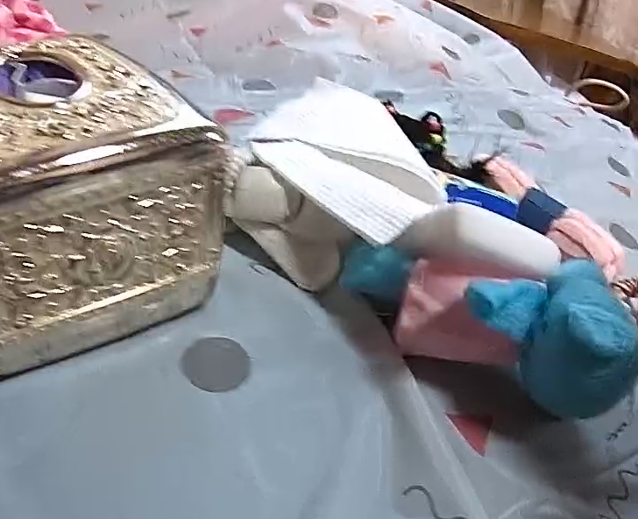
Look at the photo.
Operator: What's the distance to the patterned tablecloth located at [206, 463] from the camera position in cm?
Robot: Estimated at 19.7 centimeters.
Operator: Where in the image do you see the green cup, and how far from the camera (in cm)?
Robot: I can't answer that: there isn't a green cup in the photo.
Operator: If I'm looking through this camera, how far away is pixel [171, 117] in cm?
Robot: 20.6 centimeters, roughly.
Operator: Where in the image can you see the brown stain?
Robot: This photo doesn't show any brown stain.
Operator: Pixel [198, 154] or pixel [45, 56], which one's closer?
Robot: That's pixel [198, 154].
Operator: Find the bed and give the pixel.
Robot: I can't answer that: there isn't a bed in the photo.
